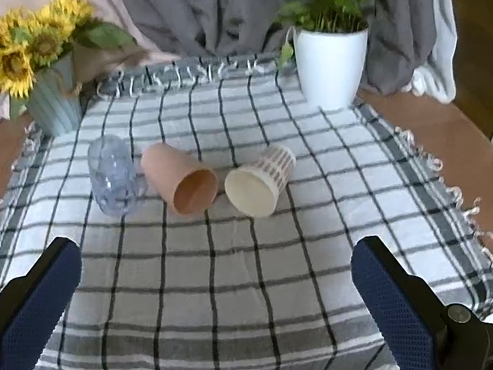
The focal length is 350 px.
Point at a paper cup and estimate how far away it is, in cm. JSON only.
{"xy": [253, 186], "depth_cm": 43.0}
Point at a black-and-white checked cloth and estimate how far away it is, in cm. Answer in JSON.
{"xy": [218, 303], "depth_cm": 35.1}
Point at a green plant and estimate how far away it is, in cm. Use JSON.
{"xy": [334, 3], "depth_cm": 51.0}
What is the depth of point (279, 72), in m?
0.754
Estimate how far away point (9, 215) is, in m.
0.496
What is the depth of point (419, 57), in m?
0.595
